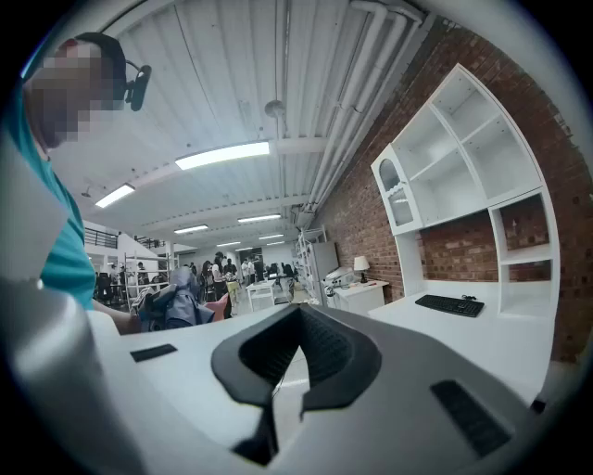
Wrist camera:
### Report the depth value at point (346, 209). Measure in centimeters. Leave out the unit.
232.4

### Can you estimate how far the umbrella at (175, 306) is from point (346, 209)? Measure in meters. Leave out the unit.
2.451

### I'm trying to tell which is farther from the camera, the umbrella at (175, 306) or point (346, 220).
point (346, 220)

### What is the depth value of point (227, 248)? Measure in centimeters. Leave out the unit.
439.4

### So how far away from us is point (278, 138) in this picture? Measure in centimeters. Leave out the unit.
170.6

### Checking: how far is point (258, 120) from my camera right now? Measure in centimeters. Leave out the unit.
134.5

